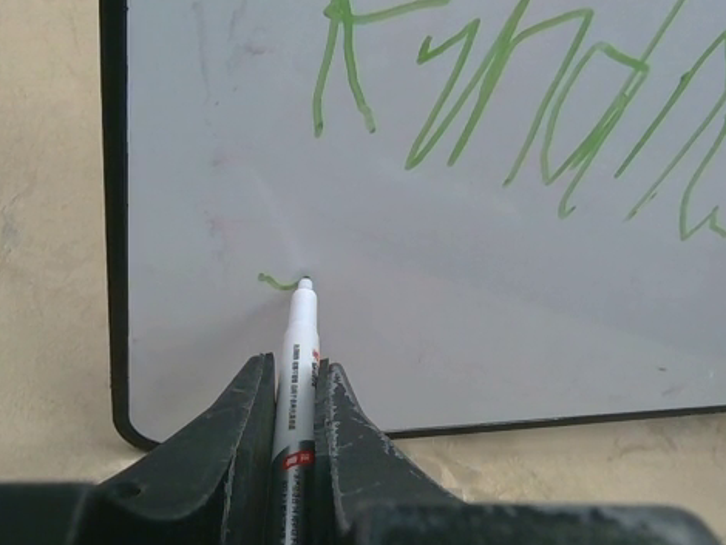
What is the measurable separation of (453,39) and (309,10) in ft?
0.128

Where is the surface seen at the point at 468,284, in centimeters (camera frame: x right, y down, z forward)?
(3.8, 0.5, 22.2)

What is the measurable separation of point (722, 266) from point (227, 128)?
20.9 cm

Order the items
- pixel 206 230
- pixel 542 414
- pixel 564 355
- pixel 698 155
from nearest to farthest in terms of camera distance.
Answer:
pixel 206 230 < pixel 698 155 < pixel 564 355 < pixel 542 414

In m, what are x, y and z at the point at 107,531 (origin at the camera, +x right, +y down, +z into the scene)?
(-0.019, 0.020, 0.044)

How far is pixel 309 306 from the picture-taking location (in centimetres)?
17.4

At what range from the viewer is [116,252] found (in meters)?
0.169

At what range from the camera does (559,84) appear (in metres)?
0.176

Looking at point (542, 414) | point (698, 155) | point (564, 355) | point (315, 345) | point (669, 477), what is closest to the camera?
point (315, 345)

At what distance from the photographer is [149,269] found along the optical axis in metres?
0.178

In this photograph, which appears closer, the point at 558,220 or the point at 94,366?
the point at 558,220

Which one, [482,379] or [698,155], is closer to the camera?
[698,155]

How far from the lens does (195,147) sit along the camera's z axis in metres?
0.157

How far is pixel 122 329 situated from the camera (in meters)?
0.188

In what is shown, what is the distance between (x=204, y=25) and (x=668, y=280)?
205 mm

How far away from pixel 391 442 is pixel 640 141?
150mm

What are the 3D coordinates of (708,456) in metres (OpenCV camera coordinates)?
(0.207, 0.111, 0.369)

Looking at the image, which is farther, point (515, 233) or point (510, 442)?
point (510, 442)

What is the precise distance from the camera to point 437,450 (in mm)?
287

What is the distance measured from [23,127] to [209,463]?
11.07 inches

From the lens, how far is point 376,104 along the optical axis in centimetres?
16.3

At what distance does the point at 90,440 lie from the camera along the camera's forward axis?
220 millimetres

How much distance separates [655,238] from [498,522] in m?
0.221
